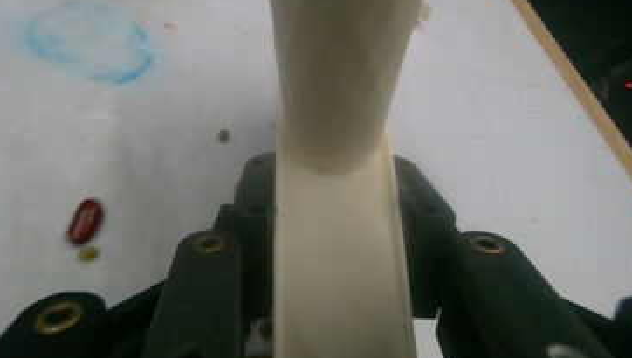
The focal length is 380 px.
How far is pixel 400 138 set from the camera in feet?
0.717

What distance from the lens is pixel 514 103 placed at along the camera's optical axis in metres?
0.302

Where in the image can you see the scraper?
[337, 96]

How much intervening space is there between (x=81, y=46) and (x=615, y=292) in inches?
12.54

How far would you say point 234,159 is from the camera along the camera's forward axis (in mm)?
162

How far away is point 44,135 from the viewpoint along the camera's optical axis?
0.131m

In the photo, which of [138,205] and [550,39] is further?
[550,39]

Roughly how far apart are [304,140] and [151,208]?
7.6 cm

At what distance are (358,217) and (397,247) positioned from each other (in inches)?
0.41

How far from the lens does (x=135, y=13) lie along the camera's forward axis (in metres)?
0.177

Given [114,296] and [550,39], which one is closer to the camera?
[114,296]

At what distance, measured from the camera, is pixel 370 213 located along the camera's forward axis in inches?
3.37

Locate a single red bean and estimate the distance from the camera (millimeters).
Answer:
[86, 220], 122 millimeters

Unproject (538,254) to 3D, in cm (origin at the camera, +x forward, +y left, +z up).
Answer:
(22.4, -12.7, -4.3)

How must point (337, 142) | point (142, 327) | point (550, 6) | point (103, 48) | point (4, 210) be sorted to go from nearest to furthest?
point (142, 327) < point (337, 142) < point (4, 210) < point (103, 48) < point (550, 6)

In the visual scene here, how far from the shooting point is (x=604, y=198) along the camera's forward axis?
0.290m

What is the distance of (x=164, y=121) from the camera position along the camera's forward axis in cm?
15.6

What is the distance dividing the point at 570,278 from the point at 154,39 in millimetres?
259

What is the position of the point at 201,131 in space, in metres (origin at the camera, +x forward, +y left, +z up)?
(0.161, 0.049, 0.020)
